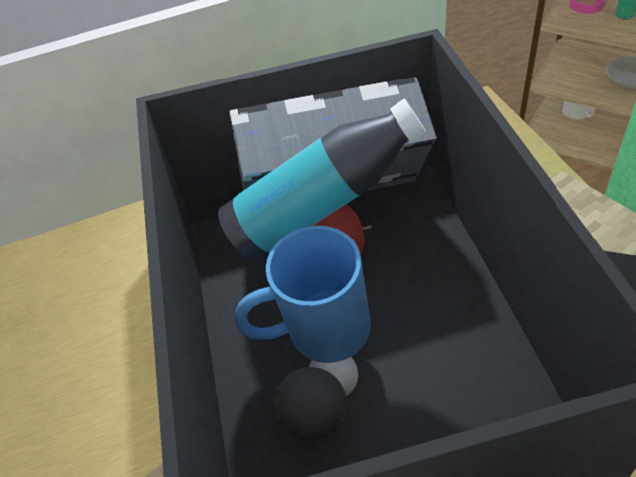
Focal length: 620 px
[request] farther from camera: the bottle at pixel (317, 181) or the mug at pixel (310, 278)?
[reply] mug
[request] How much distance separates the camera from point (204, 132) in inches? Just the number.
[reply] 24.4
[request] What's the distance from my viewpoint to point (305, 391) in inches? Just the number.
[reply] 18.3
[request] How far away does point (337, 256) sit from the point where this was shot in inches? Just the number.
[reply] 19.8
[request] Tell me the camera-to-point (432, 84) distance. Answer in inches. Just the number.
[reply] 25.2
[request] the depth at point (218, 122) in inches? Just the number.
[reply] 24.2
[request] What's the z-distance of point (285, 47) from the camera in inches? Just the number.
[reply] 32.5
